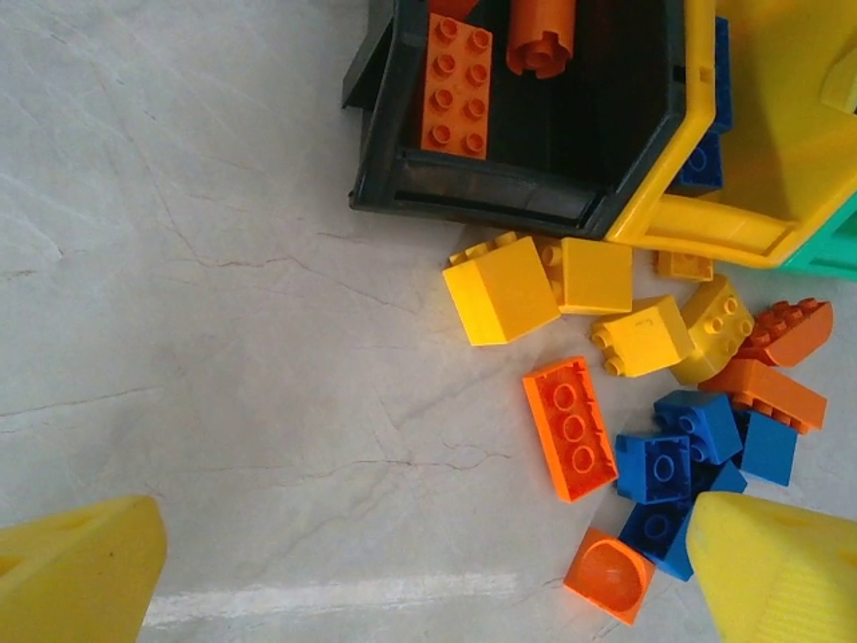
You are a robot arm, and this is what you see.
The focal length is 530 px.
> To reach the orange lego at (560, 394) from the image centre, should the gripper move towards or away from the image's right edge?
Towards.
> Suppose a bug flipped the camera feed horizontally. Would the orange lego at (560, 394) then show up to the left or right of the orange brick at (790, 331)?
Right.
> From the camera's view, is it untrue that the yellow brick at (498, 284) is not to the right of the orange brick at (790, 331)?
No.
